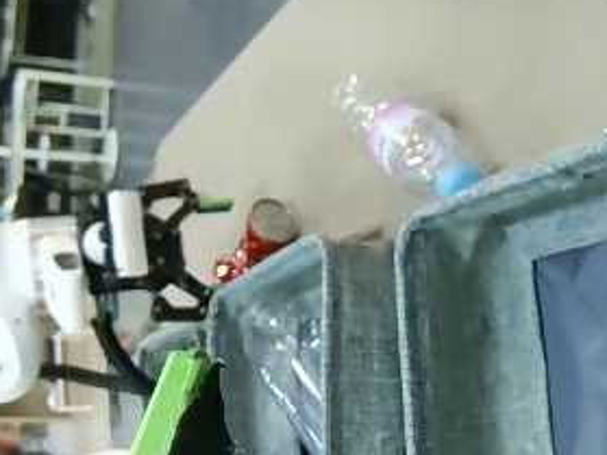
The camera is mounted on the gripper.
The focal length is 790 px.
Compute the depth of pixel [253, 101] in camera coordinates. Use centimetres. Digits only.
93.8

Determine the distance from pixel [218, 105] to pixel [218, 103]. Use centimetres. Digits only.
0.3

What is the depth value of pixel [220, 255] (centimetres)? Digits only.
101.2

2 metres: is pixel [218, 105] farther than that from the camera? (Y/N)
N

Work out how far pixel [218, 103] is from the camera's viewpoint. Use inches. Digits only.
41.3

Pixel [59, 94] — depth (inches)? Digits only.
217.4

